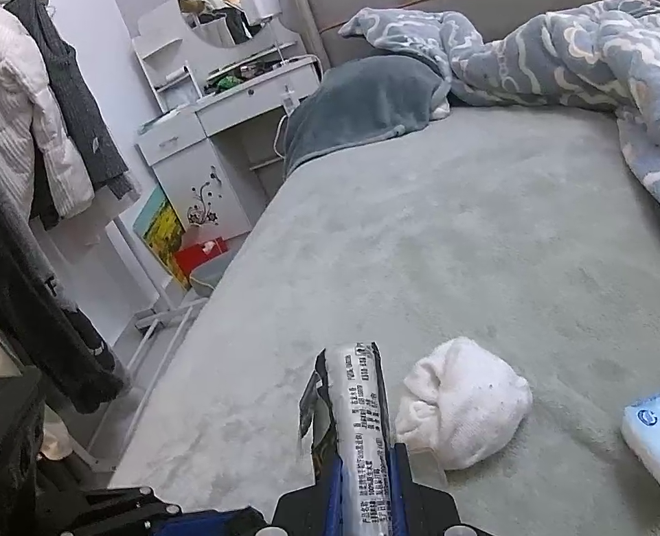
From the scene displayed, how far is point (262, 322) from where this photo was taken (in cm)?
38.6

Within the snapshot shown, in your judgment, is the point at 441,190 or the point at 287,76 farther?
the point at 287,76

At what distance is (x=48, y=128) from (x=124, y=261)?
0.648 meters

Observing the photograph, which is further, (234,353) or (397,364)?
(234,353)

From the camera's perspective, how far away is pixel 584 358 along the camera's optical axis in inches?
8.60

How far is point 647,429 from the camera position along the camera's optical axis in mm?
141

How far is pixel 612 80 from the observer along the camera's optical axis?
1.742ft

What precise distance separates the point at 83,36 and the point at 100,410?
1473mm

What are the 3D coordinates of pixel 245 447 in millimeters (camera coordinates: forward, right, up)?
(257, -58, -116)

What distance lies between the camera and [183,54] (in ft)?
5.452

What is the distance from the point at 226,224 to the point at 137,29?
1.095 meters

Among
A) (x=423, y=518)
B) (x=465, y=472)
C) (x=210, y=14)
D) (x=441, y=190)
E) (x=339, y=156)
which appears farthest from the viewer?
(x=210, y=14)

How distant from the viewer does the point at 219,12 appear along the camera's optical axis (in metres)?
1.580

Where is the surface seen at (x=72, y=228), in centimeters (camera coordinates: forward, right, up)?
(115.6, -81.0, 16.0)

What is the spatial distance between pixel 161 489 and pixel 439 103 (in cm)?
90.1

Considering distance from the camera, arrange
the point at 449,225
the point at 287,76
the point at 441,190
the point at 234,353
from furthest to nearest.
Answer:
the point at 287,76 → the point at 441,190 → the point at 449,225 → the point at 234,353

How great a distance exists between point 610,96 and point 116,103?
1701mm

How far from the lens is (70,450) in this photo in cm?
64.1

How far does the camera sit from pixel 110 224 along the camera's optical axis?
4.341ft

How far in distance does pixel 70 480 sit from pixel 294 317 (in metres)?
0.976

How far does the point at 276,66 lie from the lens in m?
1.527

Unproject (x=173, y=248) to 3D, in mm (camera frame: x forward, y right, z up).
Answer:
(1683, -651, 98)

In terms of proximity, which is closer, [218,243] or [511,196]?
[511,196]
